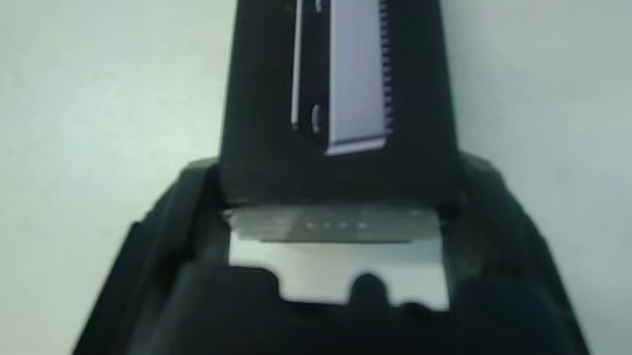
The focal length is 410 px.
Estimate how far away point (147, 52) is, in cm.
16.1
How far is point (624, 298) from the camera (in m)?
0.142
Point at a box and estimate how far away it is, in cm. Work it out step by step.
Position in the image: (339, 138)
Edges: (231, 57), (446, 57)
Size in pixels = 446 − 231 = 215 px
True size ≈ 5.5 cm
Distance from the camera = focal length × true size ÷ size in pixels = 410 × 5.5 ÷ 215 = 10.5 cm
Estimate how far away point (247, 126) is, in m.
0.100
